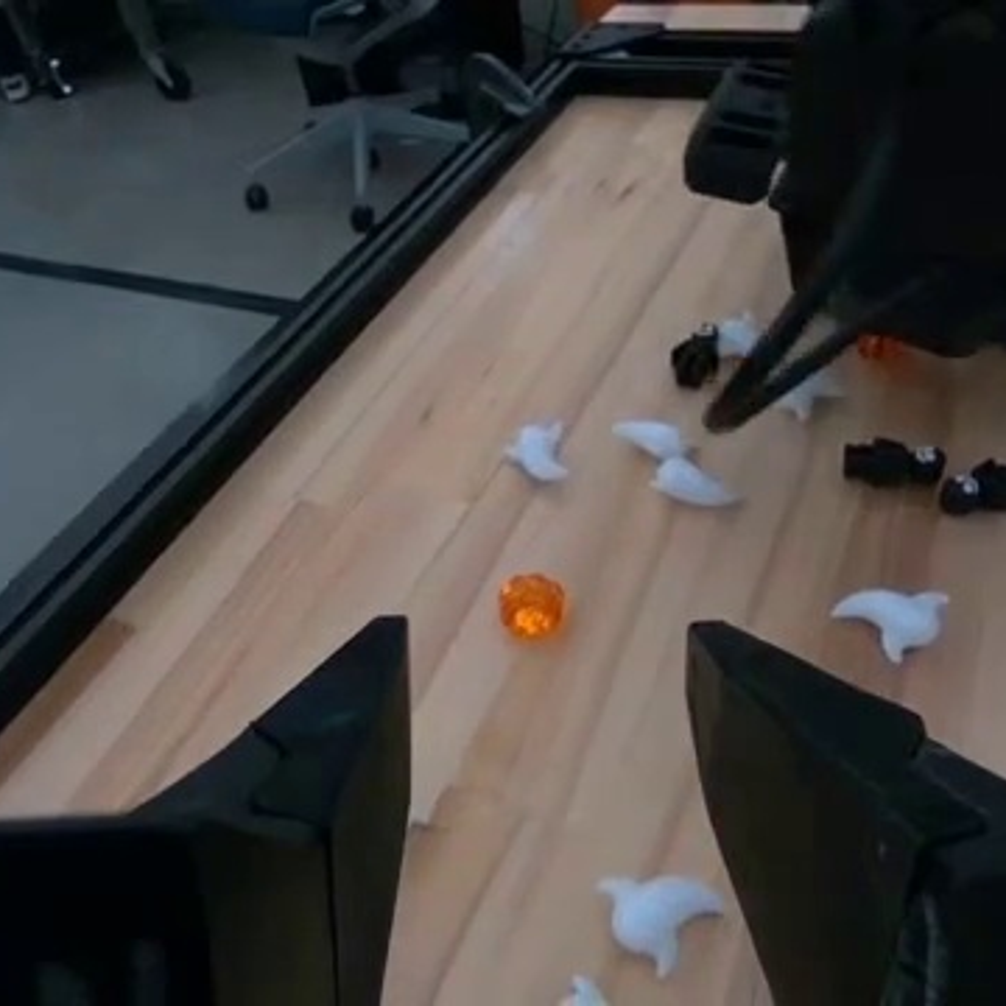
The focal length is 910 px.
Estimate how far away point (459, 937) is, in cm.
24.2
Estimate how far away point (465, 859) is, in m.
0.26
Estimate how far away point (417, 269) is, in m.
0.49
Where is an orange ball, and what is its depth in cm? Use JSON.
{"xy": [535, 602], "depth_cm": 30.8}
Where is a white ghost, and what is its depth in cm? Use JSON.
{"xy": [658, 904], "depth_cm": 23.7}
